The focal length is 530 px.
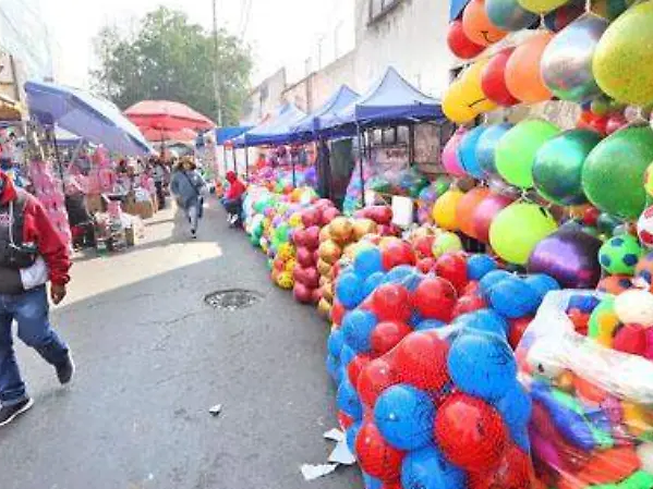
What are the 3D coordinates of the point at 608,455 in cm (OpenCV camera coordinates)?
(106, 80, 208)

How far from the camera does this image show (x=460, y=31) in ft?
14.1

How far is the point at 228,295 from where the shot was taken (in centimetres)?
668

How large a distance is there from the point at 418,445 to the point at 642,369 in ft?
2.87

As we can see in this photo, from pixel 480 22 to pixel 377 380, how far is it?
285cm

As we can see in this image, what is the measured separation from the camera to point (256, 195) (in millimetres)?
11138

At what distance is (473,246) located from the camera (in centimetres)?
549

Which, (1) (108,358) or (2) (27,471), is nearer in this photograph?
(2) (27,471)

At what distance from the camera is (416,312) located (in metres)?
3.02

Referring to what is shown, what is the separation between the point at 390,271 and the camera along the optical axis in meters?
3.61

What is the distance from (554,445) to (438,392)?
53cm

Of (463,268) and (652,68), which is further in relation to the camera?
(463,268)

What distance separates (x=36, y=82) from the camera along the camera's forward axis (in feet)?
30.4

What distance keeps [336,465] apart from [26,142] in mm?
9136

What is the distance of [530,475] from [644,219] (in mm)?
1264

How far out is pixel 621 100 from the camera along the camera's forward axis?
281 cm

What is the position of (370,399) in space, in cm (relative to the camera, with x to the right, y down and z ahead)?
(19, 67, 230)

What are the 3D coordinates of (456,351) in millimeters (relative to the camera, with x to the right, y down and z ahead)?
(499, 414, 2082)

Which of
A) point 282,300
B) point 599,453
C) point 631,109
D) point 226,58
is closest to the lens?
point 599,453

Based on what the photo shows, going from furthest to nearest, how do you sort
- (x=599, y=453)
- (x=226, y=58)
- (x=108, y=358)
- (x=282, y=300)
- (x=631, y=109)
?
1. (x=226, y=58)
2. (x=282, y=300)
3. (x=108, y=358)
4. (x=631, y=109)
5. (x=599, y=453)

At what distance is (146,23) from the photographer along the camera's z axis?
33104mm

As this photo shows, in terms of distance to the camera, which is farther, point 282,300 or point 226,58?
point 226,58

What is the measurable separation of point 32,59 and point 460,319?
31.9 metres
